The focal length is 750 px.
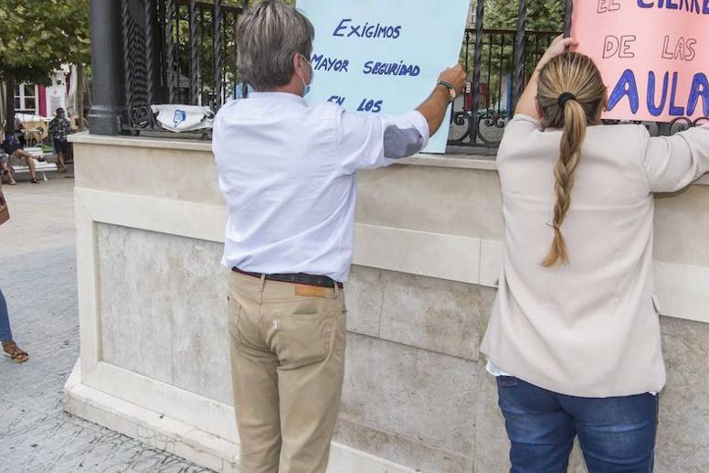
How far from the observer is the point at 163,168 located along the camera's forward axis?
3823mm

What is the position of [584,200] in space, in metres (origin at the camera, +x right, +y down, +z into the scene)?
(0.66, -0.10, 2.17)

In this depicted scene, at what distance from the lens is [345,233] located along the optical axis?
104 inches

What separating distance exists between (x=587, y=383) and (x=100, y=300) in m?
3.03

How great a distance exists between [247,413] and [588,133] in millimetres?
1574

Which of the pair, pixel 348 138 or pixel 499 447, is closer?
pixel 348 138

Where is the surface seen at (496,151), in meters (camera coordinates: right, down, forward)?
(0.57, -0.34, 3.01)

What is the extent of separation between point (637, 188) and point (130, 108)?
291 centimetres

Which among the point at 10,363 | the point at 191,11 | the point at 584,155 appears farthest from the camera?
the point at 10,363

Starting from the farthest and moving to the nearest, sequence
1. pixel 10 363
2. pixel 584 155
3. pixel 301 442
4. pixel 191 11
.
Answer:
1. pixel 10 363
2. pixel 191 11
3. pixel 301 442
4. pixel 584 155

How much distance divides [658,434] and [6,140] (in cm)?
2092

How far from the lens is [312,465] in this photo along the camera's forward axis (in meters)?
2.68

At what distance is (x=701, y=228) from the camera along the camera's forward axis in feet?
8.03

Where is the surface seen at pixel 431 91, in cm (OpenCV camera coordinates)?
(30, -56, 292)

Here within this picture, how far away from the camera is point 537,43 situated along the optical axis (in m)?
7.70

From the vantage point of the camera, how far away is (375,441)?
3324 mm

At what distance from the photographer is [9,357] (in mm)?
5340

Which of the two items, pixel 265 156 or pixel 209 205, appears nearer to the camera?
pixel 265 156

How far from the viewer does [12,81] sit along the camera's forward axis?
66.5 feet

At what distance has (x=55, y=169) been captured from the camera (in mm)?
21859

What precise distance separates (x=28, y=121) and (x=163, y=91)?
2891 centimetres

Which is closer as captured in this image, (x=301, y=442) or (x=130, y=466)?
(x=301, y=442)

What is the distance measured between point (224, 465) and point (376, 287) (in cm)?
130
